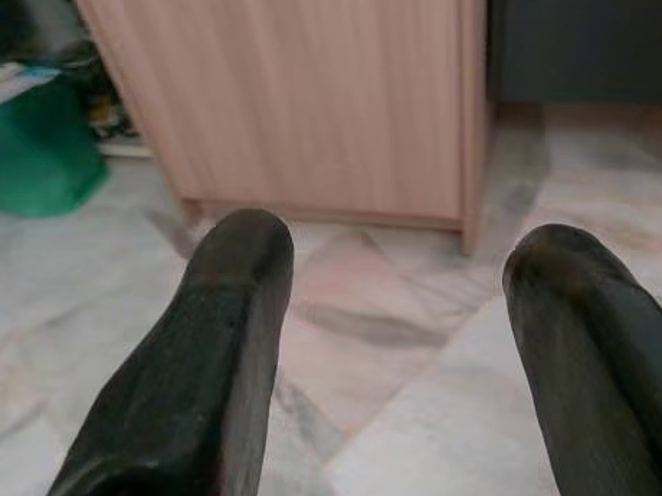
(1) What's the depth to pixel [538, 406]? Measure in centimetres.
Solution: 9.6 centimetres
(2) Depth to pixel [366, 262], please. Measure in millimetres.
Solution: 1032 millimetres
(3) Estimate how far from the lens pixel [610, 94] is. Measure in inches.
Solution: 34.7 inches
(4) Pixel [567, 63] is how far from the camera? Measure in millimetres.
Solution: 868 millimetres
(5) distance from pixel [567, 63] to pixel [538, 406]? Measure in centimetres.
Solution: 89.7 centimetres
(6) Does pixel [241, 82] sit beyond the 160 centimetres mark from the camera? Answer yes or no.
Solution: no
